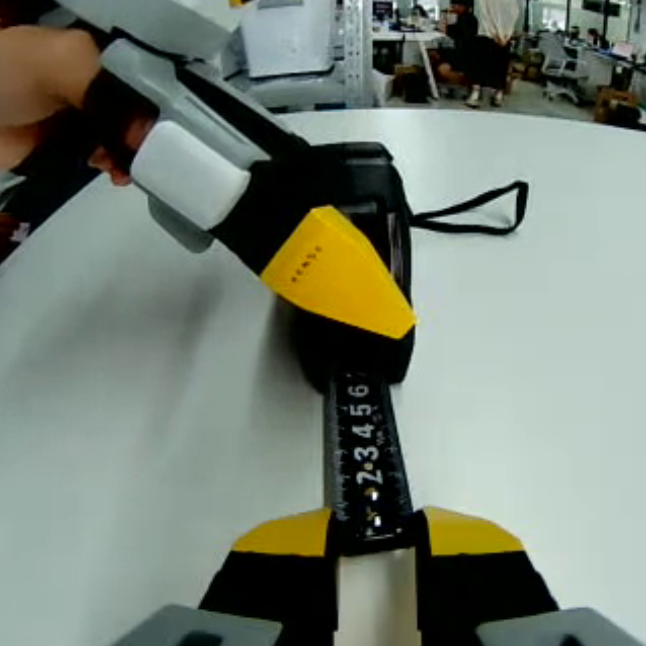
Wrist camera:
The breadth of the tape measure is about 24 mm.
Seen from the camera, the tape measure lies at a depth of 120 mm.
